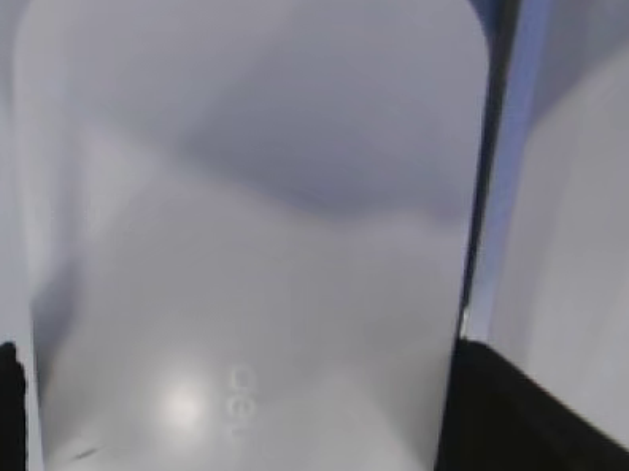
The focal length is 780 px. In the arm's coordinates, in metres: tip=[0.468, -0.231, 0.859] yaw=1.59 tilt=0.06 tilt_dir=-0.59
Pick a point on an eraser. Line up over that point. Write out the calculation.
Eraser: pixel (250, 305)
Going straight down, the gripper lands at: (227, 391)
Gap right in the image ≈ 0.003 m
Gap up in the image ≈ 0.018 m
Image right, in the arm's axes = (cos(yaw), sin(yaw)) = (cos(1.59), sin(1.59)) = (-0.019, 1.000)
Image up, in the arm's axes = (-sin(yaw), cos(yaw)) = (-1.000, -0.019)
Move = gap right × image right + gap up × image up = 0.003 × (-0.019, 1.000) + 0.018 × (-1.000, -0.019) = (-0.018, 0.003) m
Target = tip + move = (0.468, -0.231) + (-0.018, 0.003) = (0.450, -0.228) m
Distance to move = √((-0.018)² + 0.003²) = 0.018 m
Lined up before moving (within 0.02 m)? 0.018 < 0.02, so yes
